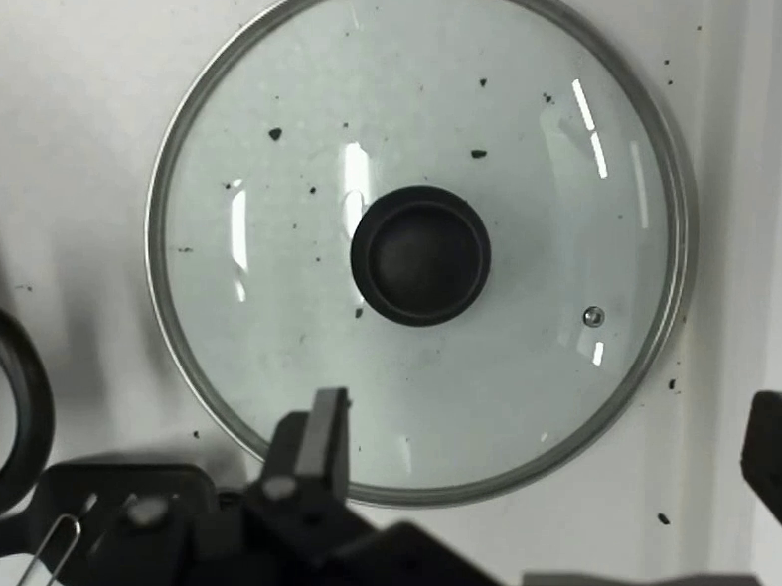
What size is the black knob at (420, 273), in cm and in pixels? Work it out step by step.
Physical span ≈ 5.7 cm
Edge pixels: (420, 186), (420, 326)
Span in pixels = 326 - 186 = 140 px
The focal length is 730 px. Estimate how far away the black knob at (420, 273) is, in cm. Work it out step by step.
Depth = focal length × physical span / span in pixels = 730 × 5.7 / 140 = 29.7 cm
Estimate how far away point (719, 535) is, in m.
0.370
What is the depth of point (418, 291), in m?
0.288
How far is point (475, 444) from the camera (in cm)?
35.4
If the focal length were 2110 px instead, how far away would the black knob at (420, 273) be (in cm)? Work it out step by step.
Depth = focal length × physical span / span in pixels = 2110 × 5.7 / 140 = 85.9 cm
